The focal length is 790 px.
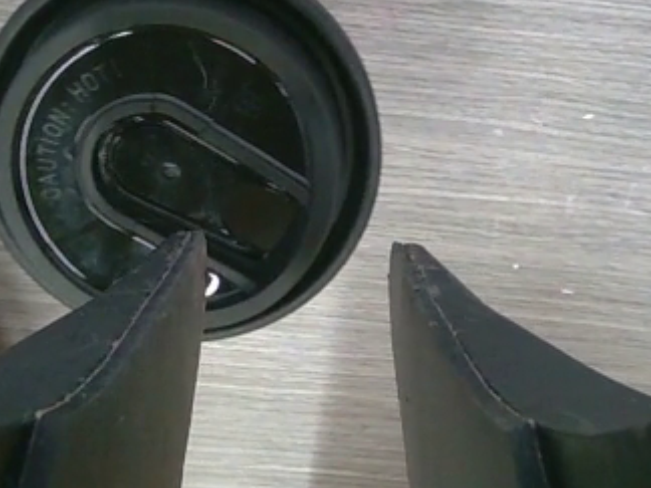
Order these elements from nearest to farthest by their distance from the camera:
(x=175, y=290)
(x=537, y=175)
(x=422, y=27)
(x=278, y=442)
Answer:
(x=175, y=290) → (x=422, y=27) → (x=537, y=175) → (x=278, y=442)

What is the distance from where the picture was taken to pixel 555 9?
24.5cm

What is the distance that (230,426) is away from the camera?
12.11 inches

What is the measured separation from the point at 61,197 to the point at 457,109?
0.143 meters

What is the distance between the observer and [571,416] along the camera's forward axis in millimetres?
71

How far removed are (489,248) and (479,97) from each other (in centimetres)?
5.5

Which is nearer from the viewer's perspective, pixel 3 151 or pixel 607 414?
pixel 607 414

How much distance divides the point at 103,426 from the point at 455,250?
21.3cm

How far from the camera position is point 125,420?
0.087m

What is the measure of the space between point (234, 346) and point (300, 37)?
164mm

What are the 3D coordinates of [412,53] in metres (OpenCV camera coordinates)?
(0.028, -0.062, 0.250)

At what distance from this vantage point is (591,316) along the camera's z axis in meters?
0.290

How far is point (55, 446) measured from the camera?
0.207 feet

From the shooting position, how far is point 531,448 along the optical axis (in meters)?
0.059

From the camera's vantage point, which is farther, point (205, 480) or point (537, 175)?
point (205, 480)

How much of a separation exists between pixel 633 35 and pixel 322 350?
0.153m

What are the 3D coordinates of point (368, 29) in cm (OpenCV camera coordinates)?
(1.4, -6.9, 24.7)

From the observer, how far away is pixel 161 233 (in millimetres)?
163

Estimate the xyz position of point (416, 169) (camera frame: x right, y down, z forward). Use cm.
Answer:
(3.1, -2.5, 26.6)

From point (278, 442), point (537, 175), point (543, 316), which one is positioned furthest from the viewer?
point (278, 442)

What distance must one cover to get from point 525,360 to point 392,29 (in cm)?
17.6

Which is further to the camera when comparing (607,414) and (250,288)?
(250,288)

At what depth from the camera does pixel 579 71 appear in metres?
0.253
